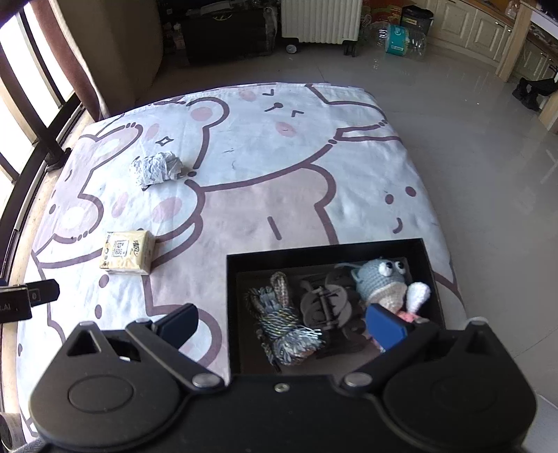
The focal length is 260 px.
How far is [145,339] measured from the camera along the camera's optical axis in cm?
7.0

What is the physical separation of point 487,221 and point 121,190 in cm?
82.7

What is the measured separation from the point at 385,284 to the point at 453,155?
2.163 feet

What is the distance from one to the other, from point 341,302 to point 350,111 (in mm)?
382

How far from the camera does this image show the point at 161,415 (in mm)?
41

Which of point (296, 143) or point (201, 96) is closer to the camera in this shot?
point (296, 143)

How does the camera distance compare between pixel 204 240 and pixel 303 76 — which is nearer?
pixel 204 240

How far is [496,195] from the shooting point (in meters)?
0.57

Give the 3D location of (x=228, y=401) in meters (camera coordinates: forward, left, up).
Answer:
(0.049, 0.012, -0.036)

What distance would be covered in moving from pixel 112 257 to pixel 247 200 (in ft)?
0.65

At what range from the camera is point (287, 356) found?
215mm

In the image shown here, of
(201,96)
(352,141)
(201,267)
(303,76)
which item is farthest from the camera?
(303,76)

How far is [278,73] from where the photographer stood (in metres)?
0.84

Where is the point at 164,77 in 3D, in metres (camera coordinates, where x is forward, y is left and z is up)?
(0.884, 0.529, 0.724)

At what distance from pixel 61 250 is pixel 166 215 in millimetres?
223

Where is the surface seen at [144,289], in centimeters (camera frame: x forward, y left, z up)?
(28.8, 17.5, -6.1)

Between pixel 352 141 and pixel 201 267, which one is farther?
pixel 352 141

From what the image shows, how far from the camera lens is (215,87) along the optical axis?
2.626 feet

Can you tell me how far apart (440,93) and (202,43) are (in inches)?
40.66

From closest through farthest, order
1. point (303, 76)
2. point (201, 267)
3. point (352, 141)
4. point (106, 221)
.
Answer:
point (201, 267)
point (106, 221)
point (352, 141)
point (303, 76)

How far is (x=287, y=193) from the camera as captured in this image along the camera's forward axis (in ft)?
1.15

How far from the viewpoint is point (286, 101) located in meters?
0.46

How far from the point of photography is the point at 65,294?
0.935 feet
